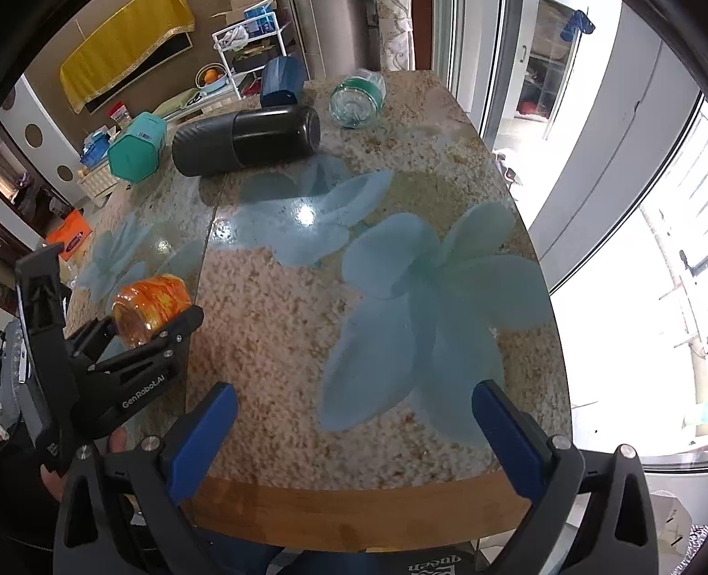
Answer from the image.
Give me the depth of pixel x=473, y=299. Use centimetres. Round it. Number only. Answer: 21
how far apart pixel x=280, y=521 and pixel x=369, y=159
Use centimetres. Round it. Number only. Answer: 36
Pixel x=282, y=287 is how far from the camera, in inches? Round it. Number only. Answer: 9
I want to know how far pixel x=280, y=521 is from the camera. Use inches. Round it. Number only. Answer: 6
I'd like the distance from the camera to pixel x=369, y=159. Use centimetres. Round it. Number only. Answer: 29
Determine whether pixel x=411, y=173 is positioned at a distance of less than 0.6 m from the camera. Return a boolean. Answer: true
